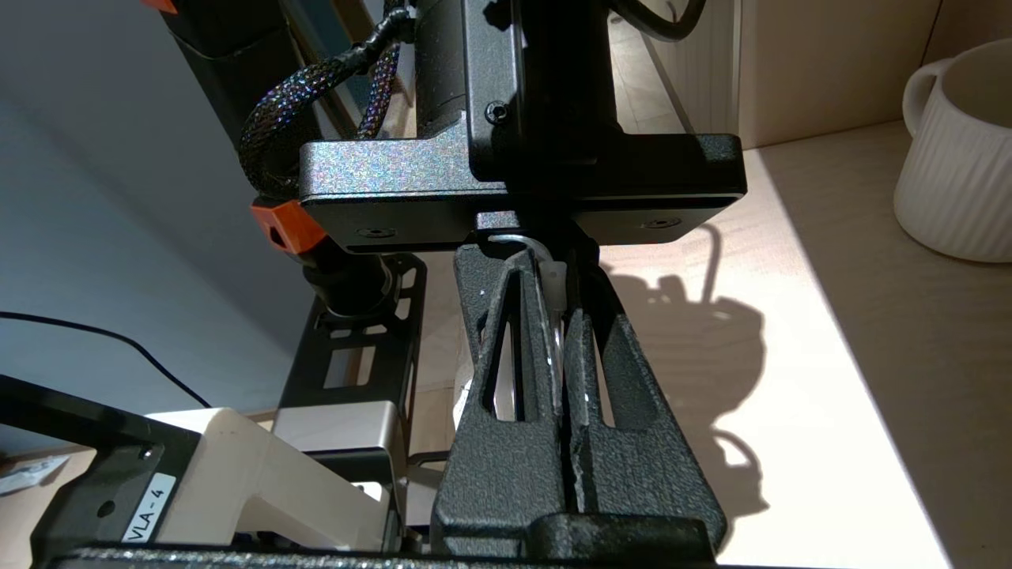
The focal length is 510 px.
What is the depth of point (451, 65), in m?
0.14
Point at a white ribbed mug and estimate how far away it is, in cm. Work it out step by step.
Pixel: (957, 157)
Endpoints: (952, 58), (952, 257)
Size in the image = 257 − 58 = 199 px
Real size ≈ 11.7 cm
Distance = focal length × real size ÷ size in the image = 510 × 11.7 ÷ 199 = 30.0 cm
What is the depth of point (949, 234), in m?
0.31
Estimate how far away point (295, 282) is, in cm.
113.7
